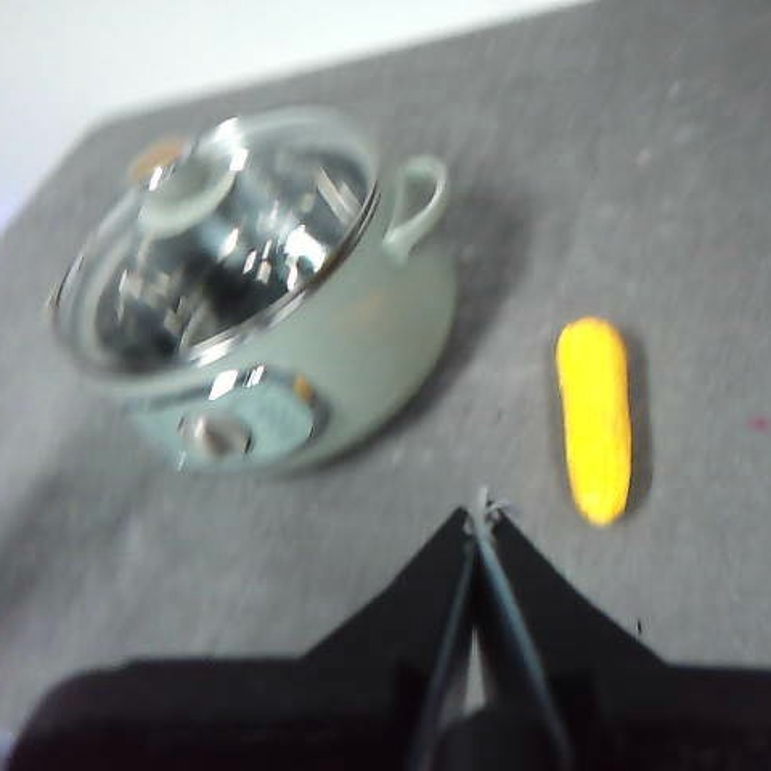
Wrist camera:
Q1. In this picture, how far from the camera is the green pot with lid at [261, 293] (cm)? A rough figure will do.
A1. 58 centimeters

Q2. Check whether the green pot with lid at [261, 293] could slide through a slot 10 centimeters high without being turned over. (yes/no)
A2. no

